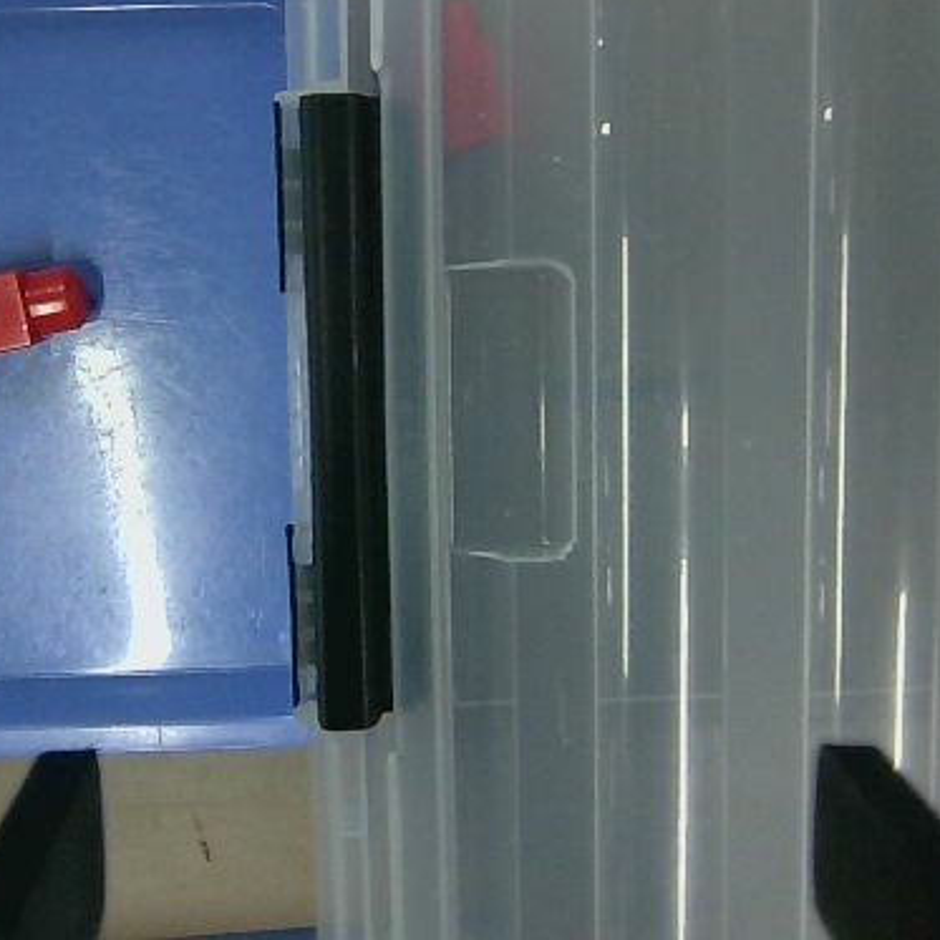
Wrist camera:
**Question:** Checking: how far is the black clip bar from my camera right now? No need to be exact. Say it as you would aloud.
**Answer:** Thirty-two centimetres.

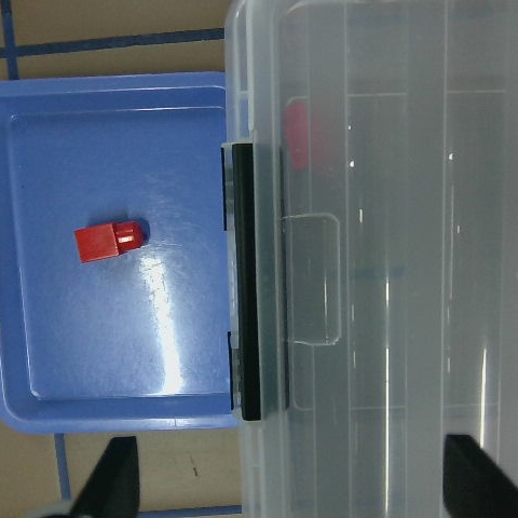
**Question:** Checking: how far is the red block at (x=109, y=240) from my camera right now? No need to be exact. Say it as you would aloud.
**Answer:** Forty-six centimetres.

